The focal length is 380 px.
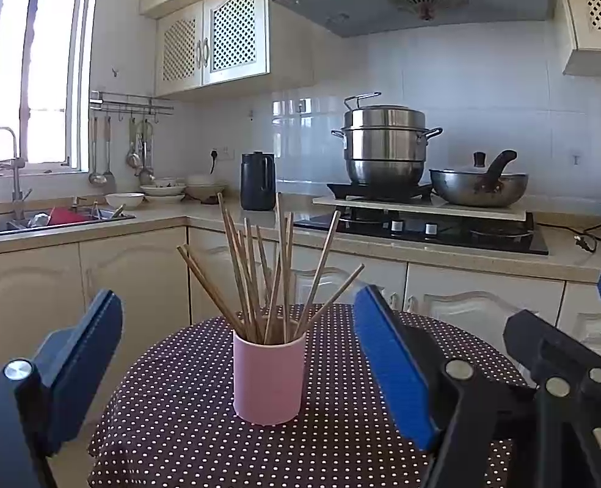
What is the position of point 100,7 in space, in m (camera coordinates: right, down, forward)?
(-0.973, -1.182, 1.415)

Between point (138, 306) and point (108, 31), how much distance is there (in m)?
1.374

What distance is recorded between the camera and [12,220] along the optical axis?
1.207 metres

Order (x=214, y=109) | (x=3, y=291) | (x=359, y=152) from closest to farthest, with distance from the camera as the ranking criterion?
1. (x=3, y=291)
2. (x=359, y=152)
3. (x=214, y=109)

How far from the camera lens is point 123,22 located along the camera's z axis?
1.544 metres

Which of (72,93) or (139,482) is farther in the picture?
(72,93)

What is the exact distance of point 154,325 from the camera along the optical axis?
1.324 metres

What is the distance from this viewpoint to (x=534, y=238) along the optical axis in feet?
3.256

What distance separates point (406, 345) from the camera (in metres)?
0.108

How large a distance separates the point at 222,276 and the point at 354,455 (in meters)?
0.988

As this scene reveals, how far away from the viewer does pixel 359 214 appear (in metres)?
1.270

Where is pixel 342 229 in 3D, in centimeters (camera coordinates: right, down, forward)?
(13.4, -4.5, 120.3)

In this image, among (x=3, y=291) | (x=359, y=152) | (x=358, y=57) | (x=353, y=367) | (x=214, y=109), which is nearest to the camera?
(x=353, y=367)

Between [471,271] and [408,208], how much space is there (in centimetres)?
30.6

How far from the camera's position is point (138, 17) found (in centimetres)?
160.6

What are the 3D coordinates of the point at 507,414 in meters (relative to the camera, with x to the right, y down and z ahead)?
(0.059, 0.048, 0.085)

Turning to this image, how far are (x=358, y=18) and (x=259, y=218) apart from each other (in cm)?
87.2

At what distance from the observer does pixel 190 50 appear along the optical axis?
62.54 inches

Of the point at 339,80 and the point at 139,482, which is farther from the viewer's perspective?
the point at 339,80

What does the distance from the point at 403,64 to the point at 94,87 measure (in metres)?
1.432

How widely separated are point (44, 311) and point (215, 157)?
50.54 inches

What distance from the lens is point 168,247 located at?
133.3 centimetres

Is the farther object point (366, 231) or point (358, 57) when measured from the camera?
point (358, 57)
